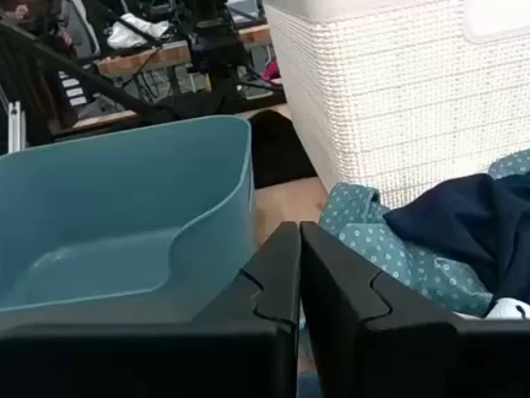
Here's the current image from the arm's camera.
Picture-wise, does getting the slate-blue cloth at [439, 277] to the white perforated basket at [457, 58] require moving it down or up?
up
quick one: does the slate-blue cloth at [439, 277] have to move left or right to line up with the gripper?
left
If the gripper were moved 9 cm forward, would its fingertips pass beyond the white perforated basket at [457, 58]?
no
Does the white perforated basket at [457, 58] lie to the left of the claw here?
no
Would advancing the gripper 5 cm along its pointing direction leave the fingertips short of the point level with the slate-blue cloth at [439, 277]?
yes
